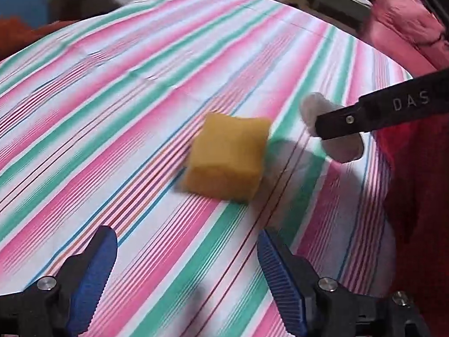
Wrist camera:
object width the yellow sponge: 5.3 centimetres
